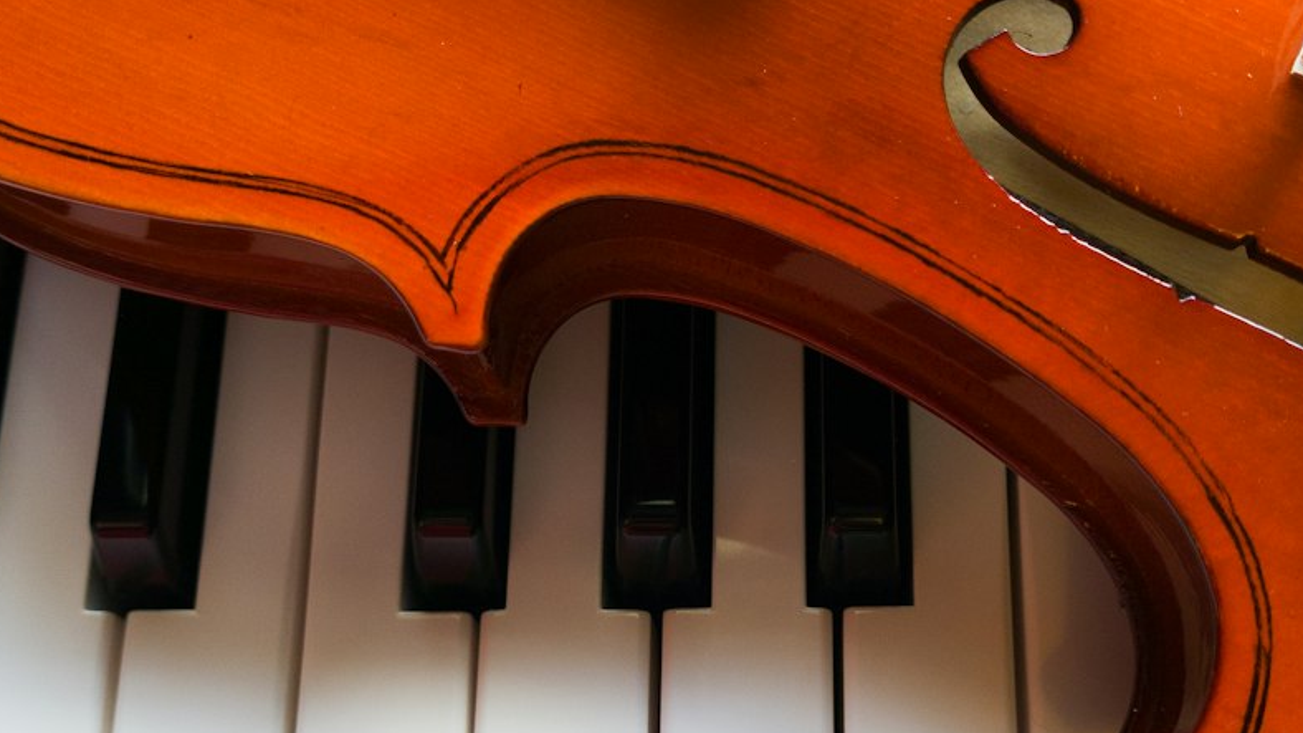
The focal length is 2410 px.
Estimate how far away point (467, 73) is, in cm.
27.1
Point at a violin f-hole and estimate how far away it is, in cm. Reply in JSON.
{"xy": [1237, 288], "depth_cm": 25.9}
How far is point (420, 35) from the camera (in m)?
0.272
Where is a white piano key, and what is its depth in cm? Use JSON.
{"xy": [558, 715], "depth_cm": 29.3}
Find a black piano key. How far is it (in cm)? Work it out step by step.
Location: (156, 450)
Edge pixels: (141, 606), (166, 300)
Size in pixels = √((166 - 141)² + (606 - 300)²) = 307 px
Actual size ≈ 3.8 cm
Distance = focal length × actual size / size in pixels = 2410 × 3.8 / 307 = 29.8 cm
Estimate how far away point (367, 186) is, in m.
0.271
